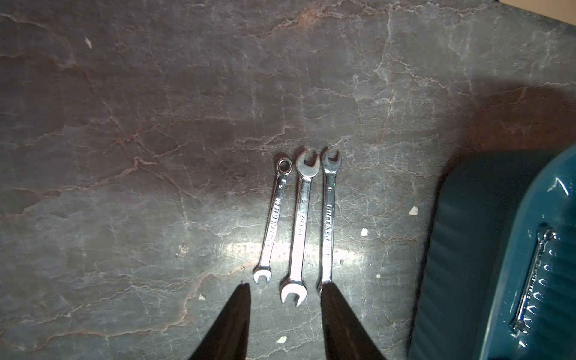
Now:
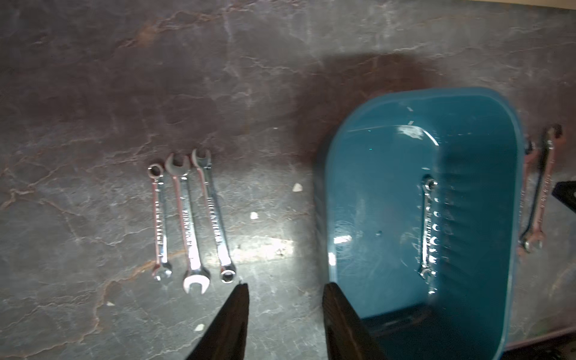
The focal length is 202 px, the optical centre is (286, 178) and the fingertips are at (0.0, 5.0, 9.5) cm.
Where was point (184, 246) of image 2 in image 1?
[290, 251]
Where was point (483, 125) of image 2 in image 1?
out of view
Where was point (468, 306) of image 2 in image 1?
out of view
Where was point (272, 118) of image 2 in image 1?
[408, 132]
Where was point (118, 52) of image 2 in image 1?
[275, 30]
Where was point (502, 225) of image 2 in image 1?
out of view
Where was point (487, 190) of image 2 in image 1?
out of view
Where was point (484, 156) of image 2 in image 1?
out of view
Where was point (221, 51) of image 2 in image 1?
[377, 50]
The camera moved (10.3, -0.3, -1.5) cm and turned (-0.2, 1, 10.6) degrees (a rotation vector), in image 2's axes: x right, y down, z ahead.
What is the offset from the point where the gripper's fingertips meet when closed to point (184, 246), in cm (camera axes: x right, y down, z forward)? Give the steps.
Match in image 1: (290, 251)
Lens distortion: small
Without the rotation = (290, 251) rotated by (0.2, -1, -10.6) degrees = (300, 249)
Disparity in x = 300 - 184 = 116 px
Pixels from centre = 300 - 286 = 14 px
Depth = (focal length * move right - pixels from centre * move ahead) / disparity = (202 * 10.3 - 14 * (-1.5)) / 116 = (2080.6 - (-21)) / 116 = 2101.6 / 116 = 18.1 cm
Right of the camera: about -9.1 cm
Down from the camera: about 5.7 cm
From the fingertips = (right, down, depth) - fingertips = (-9.1, 5.7, 18.1) - (0.0, 5.0, 9.5) = (-9.1, 0.7, 8.6) cm
Would the fingertips close on that exact spot? no
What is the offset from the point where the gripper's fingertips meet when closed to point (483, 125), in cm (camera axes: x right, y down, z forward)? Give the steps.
Match in image 1: out of view, so can't triangulate
Estimated depth: about 16.5 cm
Right of the camera: about 16.2 cm
Down from the camera: about -4.0 cm
From the fingertips = (right, down, depth) - fingertips = (16.2, -4.0, 16.5) - (0.0, 5.0, 9.5) = (16.2, -9.0, 7.0) cm
Would the fingertips close on that exact spot? no
